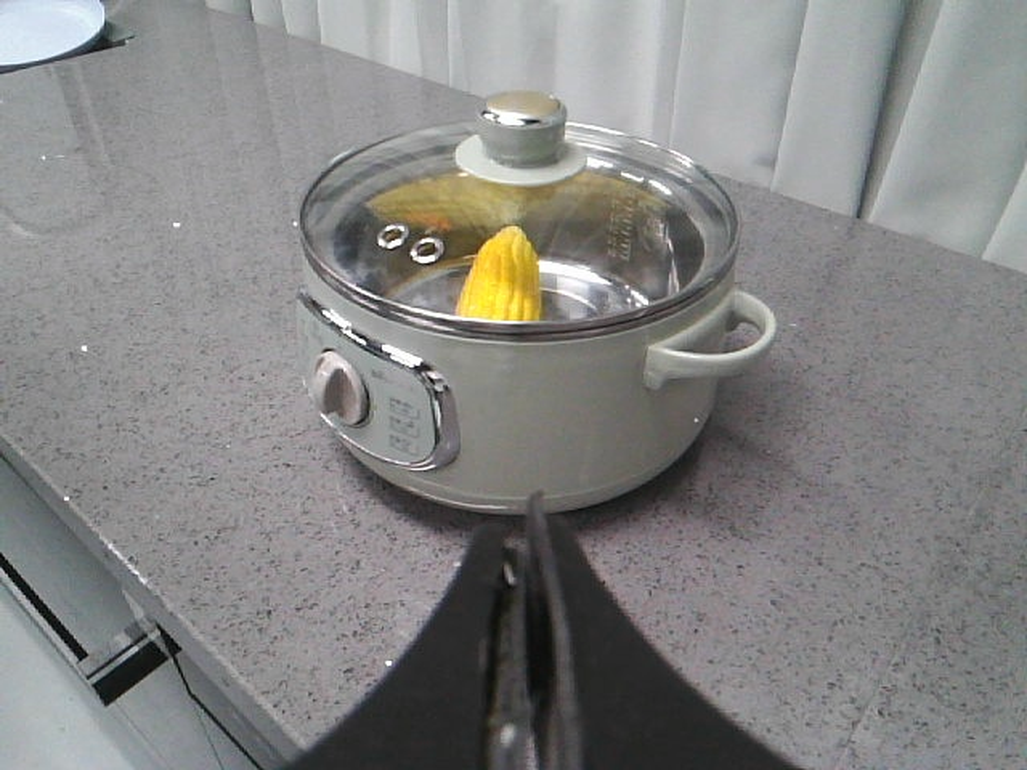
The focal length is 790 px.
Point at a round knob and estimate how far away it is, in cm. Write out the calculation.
Pixel: (337, 384)
Opposite edges: (320, 354), (355, 424)
Size in the image = √((355 - 320)² + (424 - 354)²) = 78 px
Real size ≈ 3.9 cm
Distance from the camera = focal length × real size / size in the image = 790 × 3.9 / 78 = 39.5 cm
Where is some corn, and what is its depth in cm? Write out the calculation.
Pixel: (501, 287)
Opposite edges: (469, 273), (538, 273)
Size in the image = 538 - 469 = 69 px
Real size ≈ 4.2 cm
Distance from the camera = focal length × real size / size in the image = 790 × 4.2 / 69 = 48.1 cm
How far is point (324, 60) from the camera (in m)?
1.064
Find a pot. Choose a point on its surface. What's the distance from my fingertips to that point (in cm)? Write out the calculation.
Where the fingertips would meet: at (528, 583), depth ≈ 11.7 cm
Pot: at (478, 413), depth ≈ 36.6 cm
Forward = object depth - fingertip depth = 36.6 - 11.7 = 24.9 cm
Right of the fingertips ≈ -1.7 cm
Down from the fingertips ≈ -1.0 cm
Straight-line distance = √(forward² + right² + down²) = √(24.9² + (-1.7)² + (-1.0)²) = 25.0 cm
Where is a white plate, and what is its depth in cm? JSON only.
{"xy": [40, 31], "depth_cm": 108.2}
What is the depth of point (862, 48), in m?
0.644
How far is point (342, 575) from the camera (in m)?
0.408
